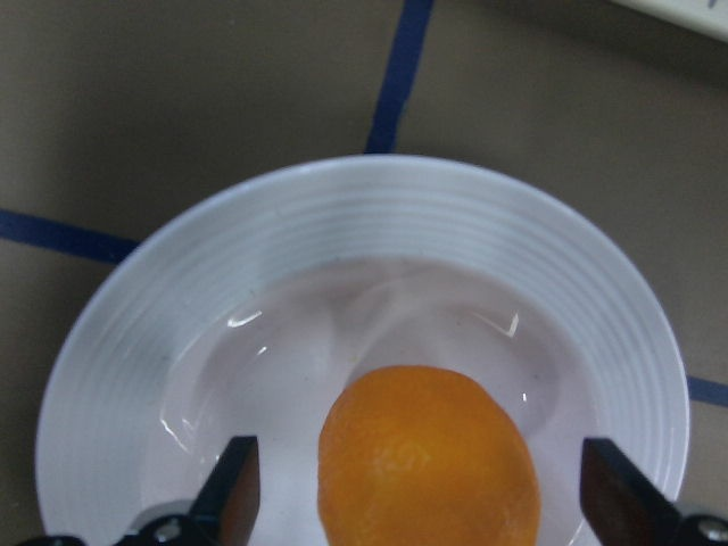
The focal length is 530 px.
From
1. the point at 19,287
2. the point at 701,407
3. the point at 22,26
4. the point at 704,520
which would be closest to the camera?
the point at 704,520

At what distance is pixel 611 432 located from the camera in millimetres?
193

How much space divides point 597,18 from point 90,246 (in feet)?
0.62

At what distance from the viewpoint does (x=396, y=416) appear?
6.00 inches

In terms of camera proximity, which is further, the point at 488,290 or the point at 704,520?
the point at 488,290

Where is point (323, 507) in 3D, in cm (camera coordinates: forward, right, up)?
(15.9, -1.3, -7.0)

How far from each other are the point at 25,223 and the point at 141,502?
102 mm

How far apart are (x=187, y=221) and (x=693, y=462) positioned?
0.790 feet

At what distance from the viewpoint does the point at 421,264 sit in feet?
0.55

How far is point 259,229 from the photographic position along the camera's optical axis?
0.15m

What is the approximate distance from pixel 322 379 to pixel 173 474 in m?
0.06

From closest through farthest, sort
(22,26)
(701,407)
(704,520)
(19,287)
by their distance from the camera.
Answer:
(704,520), (22,26), (19,287), (701,407)

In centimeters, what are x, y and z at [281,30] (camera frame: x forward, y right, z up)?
(16.8, -2.7, 7.8)

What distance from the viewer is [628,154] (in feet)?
0.63

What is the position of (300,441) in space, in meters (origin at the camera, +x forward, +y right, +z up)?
(0.200, -0.025, -0.063)

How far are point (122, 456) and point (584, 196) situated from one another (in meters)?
0.19

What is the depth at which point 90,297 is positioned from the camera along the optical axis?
186mm

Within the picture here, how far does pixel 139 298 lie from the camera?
0.15m

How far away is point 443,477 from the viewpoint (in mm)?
143

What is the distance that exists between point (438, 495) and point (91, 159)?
150mm

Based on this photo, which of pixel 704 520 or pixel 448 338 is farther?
pixel 448 338

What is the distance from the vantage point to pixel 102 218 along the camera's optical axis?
179 millimetres

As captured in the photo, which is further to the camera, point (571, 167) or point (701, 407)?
point (701, 407)
